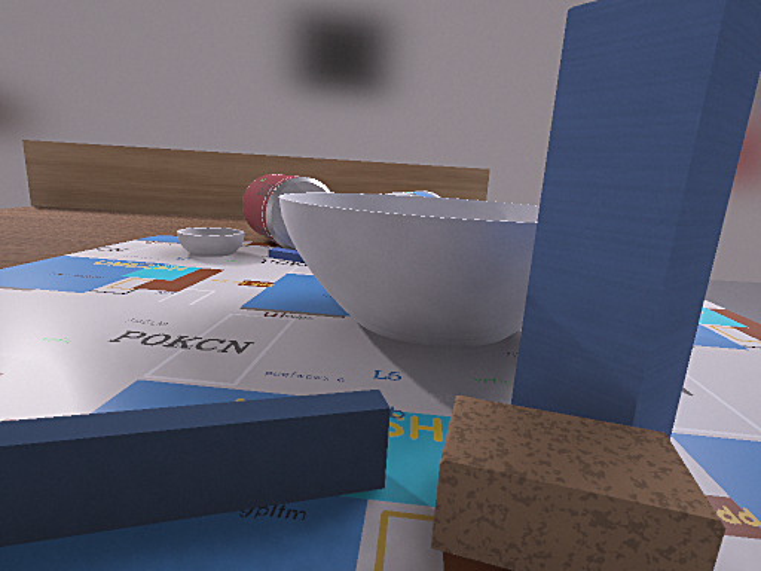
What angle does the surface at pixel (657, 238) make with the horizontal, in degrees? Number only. 90
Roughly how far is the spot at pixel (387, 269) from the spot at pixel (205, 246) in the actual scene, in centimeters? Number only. 26.0
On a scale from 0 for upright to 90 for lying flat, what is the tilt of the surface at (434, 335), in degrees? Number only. 45
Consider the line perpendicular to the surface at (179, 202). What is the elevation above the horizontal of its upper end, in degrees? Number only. 0
